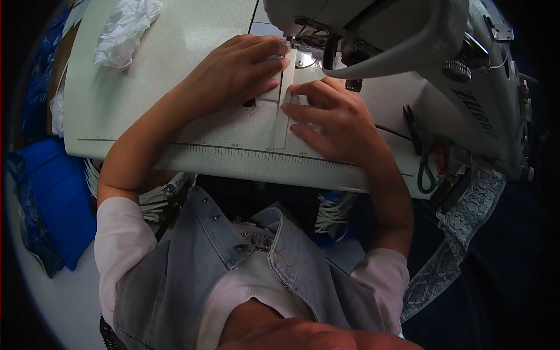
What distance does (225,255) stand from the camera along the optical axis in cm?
22.0

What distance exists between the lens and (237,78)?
0.511ft

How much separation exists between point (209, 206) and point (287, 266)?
23.2 centimetres

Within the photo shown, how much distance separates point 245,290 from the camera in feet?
0.683

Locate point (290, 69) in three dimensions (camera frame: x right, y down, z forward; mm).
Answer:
(15, -142, 210)

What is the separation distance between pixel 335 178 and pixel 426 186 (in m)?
0.241

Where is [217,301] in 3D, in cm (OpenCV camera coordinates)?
(-7.5, 15.1, 16.7)

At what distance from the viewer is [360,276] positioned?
0.748ft

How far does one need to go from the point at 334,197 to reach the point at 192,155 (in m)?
0.665

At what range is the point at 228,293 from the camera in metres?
0.189

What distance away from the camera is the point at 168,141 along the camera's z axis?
8.91 inches

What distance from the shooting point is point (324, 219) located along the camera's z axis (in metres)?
0.866

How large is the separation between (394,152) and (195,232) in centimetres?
37.6

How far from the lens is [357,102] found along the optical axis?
189 mm

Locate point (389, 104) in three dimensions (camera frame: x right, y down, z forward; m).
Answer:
(0.180, -0.117, 0.237)

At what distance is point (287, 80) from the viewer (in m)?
0.217
